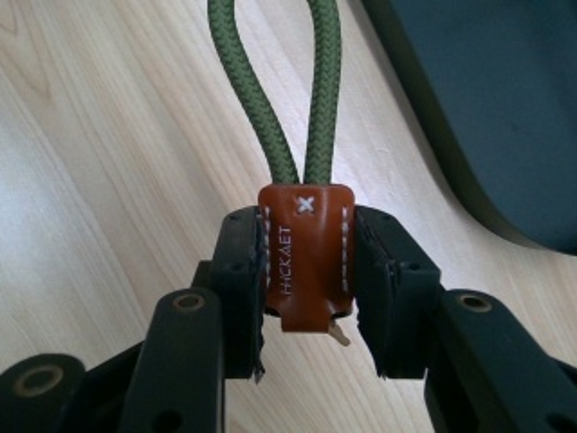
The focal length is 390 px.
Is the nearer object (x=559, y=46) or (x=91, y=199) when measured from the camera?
(x=91, y=199)

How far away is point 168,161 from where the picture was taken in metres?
0.220

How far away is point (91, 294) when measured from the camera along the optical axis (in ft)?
0.713

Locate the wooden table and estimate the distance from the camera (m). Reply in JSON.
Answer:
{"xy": [73, 136], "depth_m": 0.216}

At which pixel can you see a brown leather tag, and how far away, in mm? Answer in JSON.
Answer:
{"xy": [305, 258], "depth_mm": 92}

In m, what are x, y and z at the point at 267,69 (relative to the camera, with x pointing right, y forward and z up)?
(-0.012, 0.224, 0.084)

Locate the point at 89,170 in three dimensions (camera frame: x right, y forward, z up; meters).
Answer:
(-0.113, 0.216, 0.026)

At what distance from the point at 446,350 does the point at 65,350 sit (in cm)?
22.0

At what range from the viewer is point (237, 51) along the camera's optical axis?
93 millimetres

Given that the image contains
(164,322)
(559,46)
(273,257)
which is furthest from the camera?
(559,46)

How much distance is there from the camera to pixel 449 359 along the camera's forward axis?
0.065 m

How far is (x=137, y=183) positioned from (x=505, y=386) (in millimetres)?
206

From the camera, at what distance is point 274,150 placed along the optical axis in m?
0.094

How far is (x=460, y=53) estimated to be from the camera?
0.765 ft

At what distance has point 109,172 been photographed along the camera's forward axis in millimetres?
217

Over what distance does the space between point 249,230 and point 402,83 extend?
0.586 feet

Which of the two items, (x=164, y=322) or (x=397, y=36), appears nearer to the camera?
(x=164, y=322)

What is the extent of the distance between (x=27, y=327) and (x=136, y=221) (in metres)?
0.086

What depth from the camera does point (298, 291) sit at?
93 millimetres
